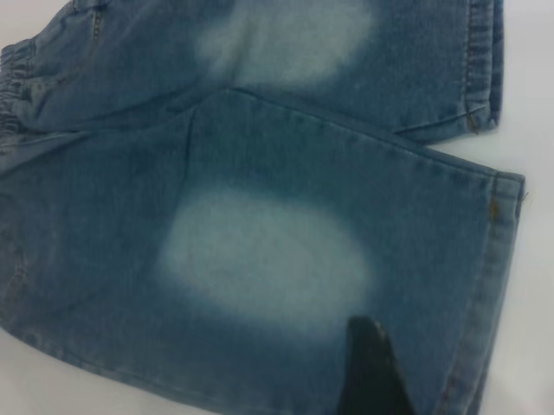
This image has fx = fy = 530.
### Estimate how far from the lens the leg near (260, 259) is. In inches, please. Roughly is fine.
I'd say 15 in.

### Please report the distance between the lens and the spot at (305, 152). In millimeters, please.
About 395 mm.

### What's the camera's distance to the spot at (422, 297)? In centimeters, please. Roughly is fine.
Close to 34 cm.

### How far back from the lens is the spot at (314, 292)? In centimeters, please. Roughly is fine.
Somewhere near 37 cm.

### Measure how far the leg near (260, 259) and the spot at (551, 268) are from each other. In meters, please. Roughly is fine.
About 0.19 m apart.

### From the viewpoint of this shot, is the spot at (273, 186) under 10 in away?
nope

